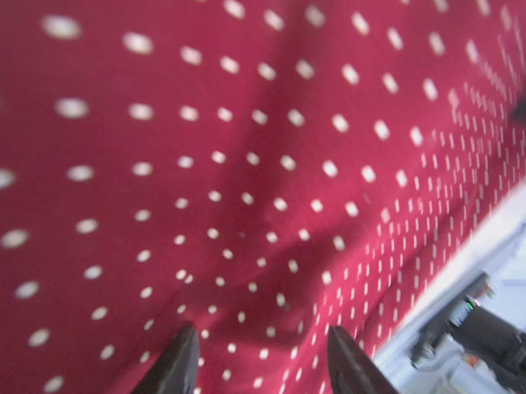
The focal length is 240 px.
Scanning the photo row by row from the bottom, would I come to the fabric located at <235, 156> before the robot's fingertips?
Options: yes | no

no

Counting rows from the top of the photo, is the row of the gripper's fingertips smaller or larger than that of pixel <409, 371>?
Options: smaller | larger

smaller

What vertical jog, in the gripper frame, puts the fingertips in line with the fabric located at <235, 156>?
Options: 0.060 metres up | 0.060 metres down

0.060 metres up

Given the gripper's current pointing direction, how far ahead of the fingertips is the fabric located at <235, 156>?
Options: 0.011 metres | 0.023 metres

0.023 metres

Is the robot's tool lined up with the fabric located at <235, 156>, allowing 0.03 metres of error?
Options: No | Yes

No

